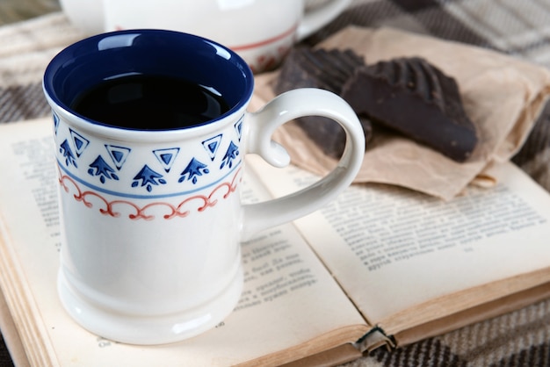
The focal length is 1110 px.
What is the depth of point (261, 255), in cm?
52.2
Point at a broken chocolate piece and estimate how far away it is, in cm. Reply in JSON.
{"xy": [415, 104], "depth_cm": 59.1}
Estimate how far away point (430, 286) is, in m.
0.51
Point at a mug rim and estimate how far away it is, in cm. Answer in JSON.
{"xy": [123, 131], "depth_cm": 40.3}
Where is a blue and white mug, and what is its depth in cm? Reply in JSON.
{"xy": [170, 185], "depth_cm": 42.1}
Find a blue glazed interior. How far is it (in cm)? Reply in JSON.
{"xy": [148, 60], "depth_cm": 46.0}
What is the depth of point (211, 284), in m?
0.47
